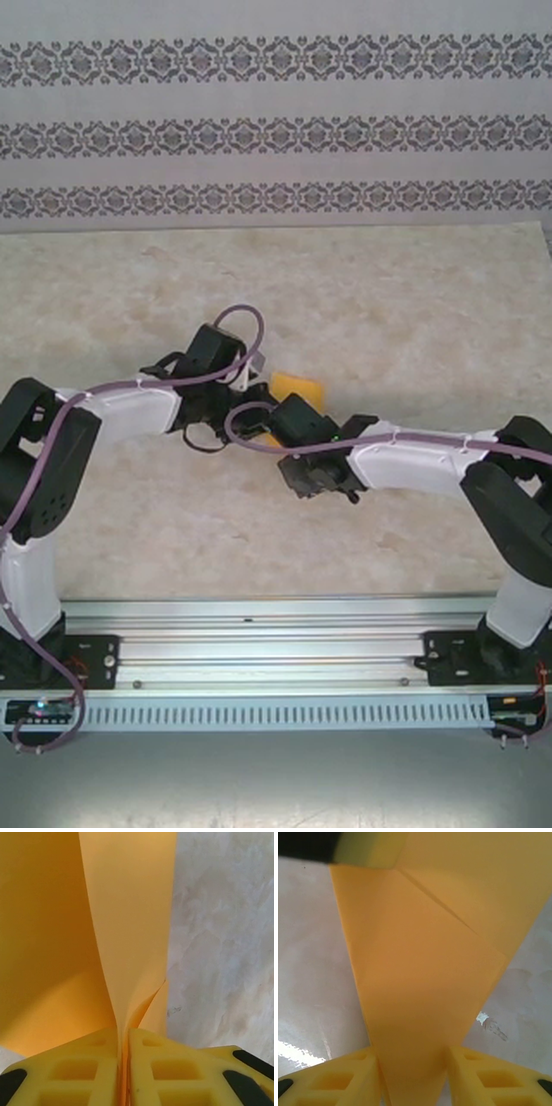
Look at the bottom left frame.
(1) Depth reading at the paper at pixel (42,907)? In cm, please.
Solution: 9.7
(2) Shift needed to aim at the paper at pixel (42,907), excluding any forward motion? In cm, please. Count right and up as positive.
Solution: -2.9, 3.9
